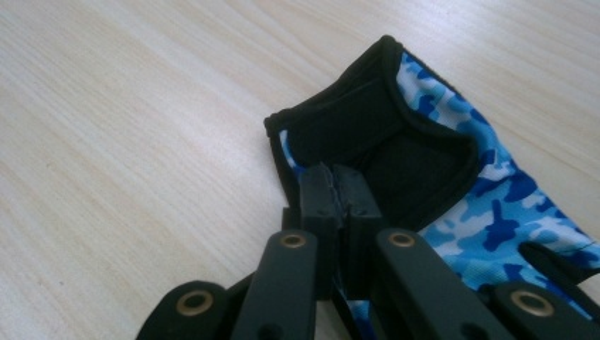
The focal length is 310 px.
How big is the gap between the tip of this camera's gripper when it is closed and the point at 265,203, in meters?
0.025

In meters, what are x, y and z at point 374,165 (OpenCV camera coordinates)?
(0.026, -0.002, 0.107)

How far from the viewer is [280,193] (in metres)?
0.117

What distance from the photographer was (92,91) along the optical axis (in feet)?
0.462

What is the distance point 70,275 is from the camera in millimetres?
109

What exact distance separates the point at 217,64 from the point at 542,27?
17.6cm

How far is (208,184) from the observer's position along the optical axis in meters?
0.125

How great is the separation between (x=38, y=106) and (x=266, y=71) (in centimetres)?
10.3

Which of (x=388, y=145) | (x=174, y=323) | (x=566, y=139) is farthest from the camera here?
(x=566, y=139)

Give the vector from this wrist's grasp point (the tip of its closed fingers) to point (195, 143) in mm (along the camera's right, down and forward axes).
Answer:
(-53, -18, 19)

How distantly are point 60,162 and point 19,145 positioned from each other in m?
0.020

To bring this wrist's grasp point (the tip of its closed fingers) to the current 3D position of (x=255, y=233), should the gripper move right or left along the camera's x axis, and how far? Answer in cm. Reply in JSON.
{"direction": "left", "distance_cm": 2.6}

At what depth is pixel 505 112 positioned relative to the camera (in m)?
0.144

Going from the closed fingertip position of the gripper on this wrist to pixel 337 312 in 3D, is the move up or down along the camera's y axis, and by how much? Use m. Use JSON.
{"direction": "down", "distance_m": 0.034}

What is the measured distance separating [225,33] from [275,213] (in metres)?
0.099

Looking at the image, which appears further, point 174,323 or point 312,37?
point 312,37

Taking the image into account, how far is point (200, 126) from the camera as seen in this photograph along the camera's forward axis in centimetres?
13.5

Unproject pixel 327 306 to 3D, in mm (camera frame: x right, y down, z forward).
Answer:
(8, 39, 88)

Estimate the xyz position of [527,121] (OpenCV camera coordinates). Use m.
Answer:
(0.106, -0.023, 0.142)

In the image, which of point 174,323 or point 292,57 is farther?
point 292,57

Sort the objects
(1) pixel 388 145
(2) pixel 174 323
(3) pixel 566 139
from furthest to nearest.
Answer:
(3) pixel 566 139 → (1) pixel 388 145 → (2) pixel 174 323

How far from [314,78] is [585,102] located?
0.430ft

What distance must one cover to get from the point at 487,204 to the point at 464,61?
0.263 feet

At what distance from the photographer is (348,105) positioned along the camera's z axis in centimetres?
11.0

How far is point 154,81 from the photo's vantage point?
0.144 meters

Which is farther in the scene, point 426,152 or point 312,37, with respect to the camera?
point 312,37

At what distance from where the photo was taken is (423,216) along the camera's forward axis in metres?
0.096
